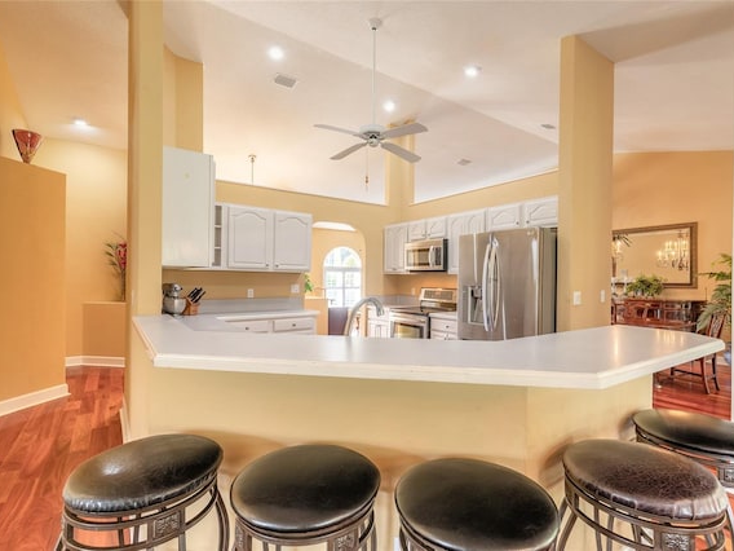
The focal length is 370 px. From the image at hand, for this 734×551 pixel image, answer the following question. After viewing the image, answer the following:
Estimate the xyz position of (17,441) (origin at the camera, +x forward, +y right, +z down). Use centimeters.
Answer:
(289, -260, 124)

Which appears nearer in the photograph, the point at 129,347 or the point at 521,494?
the point at 521,494

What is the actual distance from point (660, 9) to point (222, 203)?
404 centimetres

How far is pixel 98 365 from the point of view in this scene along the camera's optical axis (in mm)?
5383

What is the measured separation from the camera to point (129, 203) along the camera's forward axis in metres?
3.08

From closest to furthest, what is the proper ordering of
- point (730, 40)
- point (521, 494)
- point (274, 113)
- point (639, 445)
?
point (521, 494) → point (639, 445) → point (730, 40) → point (274, 113)

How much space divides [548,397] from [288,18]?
326cm

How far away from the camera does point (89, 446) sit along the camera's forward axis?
2.82 meters

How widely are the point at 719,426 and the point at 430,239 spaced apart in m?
3.84

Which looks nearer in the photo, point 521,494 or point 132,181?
point 521,494

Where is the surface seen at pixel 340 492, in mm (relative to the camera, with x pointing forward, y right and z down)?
(1073, -73, 617)

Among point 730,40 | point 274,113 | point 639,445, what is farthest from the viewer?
point 274,113

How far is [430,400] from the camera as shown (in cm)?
137

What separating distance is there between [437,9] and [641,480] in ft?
9.78

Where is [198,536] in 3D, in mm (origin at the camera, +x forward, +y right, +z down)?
(1570, -690, 1072)

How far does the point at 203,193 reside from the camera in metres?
3.07

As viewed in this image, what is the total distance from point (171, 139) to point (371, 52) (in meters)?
2.05

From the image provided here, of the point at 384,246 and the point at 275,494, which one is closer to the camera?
the point at 275,494

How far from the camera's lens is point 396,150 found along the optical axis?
12.4 ft

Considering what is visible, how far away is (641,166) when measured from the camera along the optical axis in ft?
20.4

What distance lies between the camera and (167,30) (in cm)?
337

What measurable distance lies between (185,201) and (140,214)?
0.49 metres

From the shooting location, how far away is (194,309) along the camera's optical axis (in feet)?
10.4
